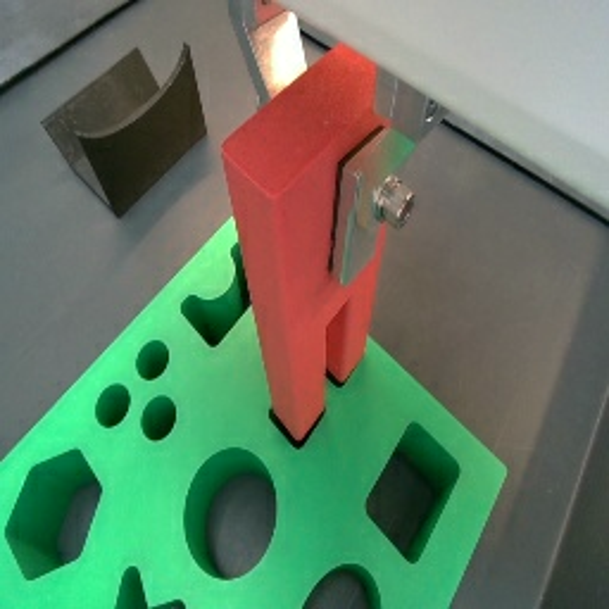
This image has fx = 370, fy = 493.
* **the point at (x=70, y=279) distance from lens:** 0.334 m
* **measured distance the point at (x=431, y=572) to the point at (x=572, y=507):** 0.128 m
* **the point at (x=417, y=293) → the point at (x=503, y=160) length:** 0.160 m
* **the point at (x=160, y=460) vs the point at (x=503, y=160) nearer:** The point at (x=160, y=460)
* **the point at (x=431, y=572) range from camera:** 0.195 m
* **the point at (x=572, y=507) observed depth:** 0.250 m
* **nearest pick (the point at (x=317, y=460), the point at (x=417, y=293)):** The point at (x=317, y=460)
